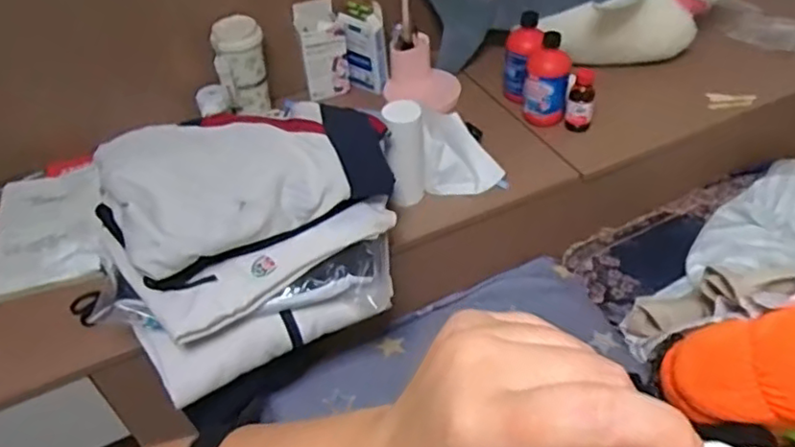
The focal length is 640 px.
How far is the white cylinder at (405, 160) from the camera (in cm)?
95.3
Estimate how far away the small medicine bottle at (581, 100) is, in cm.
108.4
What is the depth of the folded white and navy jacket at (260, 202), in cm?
84.4
